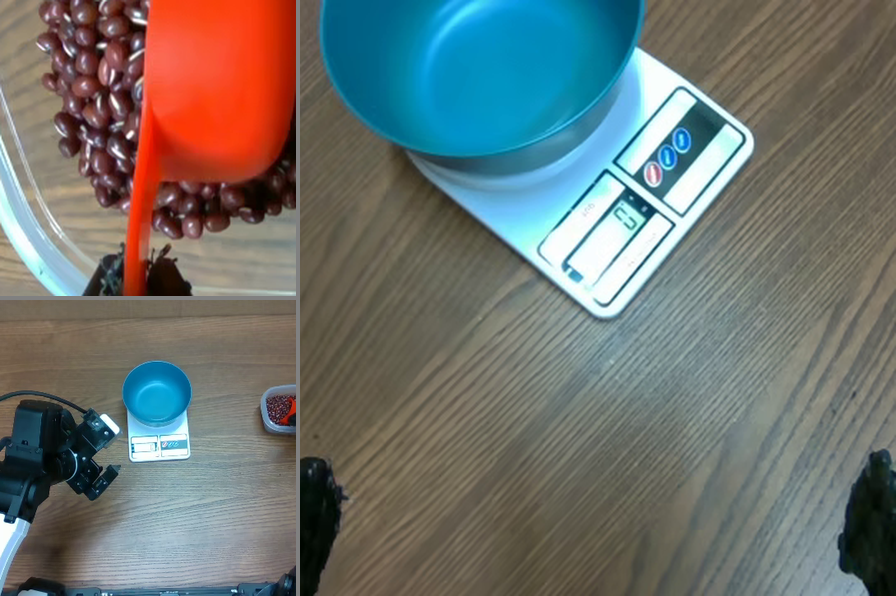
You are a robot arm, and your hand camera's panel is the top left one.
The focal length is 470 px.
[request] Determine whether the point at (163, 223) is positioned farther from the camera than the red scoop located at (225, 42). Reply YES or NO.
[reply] YES
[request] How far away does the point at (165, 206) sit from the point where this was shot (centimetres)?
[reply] 13.1 cm
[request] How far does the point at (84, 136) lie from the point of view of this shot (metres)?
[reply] 0.137 m
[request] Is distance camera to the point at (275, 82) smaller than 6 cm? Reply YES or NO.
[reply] NO
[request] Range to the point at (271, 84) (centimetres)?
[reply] 9.4 cm
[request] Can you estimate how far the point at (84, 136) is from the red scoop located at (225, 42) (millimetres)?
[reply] 59 mm
